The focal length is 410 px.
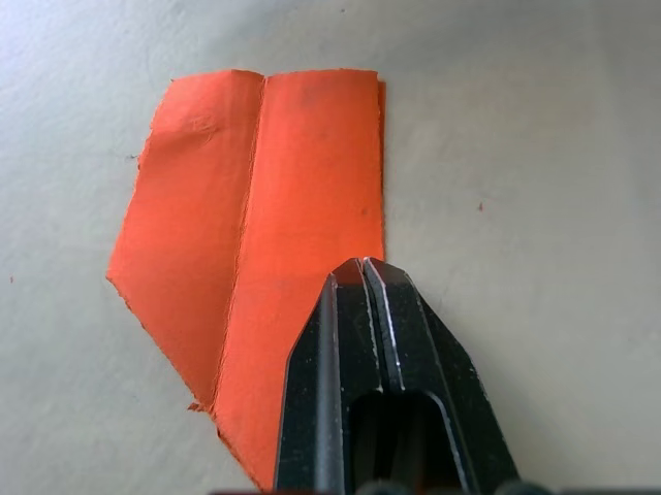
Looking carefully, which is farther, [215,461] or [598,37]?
[598,37]

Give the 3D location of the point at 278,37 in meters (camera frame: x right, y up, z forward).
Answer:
(-0.019, 0.075, 0.147)

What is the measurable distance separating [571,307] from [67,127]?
0.164 metres

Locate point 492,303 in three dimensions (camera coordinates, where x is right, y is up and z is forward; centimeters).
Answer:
(4.0, -1.4, 10.0)

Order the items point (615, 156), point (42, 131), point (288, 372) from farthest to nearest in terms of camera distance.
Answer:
point (42, 131)
point (615, 156)
point (288, 372)

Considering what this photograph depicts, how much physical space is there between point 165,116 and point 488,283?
110 mm

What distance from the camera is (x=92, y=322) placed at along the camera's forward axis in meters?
0.106

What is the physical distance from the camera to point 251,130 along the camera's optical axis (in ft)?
0.406

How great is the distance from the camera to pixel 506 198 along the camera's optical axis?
11.2 cm

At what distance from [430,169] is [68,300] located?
0.106 meters

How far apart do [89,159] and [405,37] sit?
112mm

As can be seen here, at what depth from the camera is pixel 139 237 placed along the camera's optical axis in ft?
0.368

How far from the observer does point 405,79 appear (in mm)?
131

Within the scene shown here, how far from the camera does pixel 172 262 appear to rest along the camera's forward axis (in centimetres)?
10.5

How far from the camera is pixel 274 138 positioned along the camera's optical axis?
122 millimetres

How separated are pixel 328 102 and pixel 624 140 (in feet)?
0.286

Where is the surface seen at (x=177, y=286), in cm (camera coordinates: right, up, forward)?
(-3.8, -1.0, 10.2)

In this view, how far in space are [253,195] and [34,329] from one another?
0.221 feet

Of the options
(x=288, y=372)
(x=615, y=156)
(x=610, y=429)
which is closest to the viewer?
(x=288, y=372)

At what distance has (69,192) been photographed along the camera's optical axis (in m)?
0.126

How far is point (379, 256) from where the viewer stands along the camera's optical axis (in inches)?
4.10

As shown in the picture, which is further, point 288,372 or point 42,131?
point 42,131

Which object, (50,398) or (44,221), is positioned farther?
(44,221)
